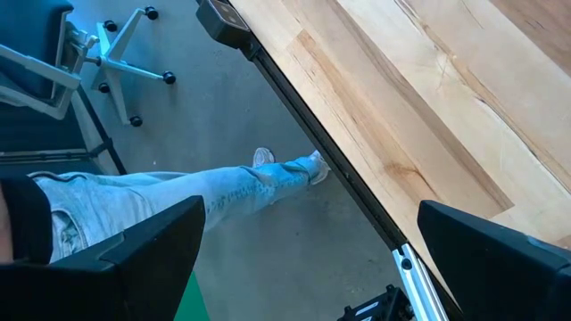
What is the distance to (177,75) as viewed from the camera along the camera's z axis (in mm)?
1611

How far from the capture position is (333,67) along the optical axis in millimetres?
317

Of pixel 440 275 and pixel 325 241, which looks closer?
pixel 440 275

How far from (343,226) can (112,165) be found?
1.68 m

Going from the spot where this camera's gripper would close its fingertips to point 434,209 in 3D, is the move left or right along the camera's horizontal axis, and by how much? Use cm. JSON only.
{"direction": "right", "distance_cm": 3.8}

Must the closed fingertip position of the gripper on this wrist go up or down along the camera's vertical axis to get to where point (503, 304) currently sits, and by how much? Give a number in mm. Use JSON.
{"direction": "down", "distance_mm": 17}

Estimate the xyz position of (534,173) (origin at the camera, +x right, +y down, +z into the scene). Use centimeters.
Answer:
(20.5, 1.0, 24.2)

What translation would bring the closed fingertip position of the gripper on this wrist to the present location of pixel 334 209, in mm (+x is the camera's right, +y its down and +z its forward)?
(169, 180, 1098)

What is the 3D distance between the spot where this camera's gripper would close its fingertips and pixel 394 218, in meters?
0.22

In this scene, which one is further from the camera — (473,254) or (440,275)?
(440,275)

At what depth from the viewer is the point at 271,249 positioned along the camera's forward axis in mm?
1375

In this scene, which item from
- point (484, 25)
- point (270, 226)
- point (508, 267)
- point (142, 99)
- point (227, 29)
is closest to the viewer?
point (508, 267)

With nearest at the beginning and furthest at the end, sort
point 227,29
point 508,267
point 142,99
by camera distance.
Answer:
1. point 508,267
2. point 227,29
3. point 142,99

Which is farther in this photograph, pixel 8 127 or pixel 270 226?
pixel 8 127

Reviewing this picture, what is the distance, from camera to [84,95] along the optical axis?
6.931 ft

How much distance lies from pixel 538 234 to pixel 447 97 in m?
0.14

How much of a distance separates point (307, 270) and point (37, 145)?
76.05 inches

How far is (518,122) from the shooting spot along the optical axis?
9.60 inches

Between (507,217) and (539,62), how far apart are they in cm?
13.1

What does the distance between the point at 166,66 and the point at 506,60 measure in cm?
173.1

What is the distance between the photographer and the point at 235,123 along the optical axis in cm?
144.2

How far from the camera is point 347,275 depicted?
3.940 feet

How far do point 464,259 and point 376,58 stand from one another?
25.2 centimetres

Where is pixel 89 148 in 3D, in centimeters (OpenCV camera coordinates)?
(-148.6, -9.4, 212.3)

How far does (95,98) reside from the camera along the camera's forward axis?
6.705 ft

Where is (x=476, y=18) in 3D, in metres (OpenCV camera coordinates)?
(0.163, -0.125, 0.251)

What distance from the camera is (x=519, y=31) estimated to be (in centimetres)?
23.8
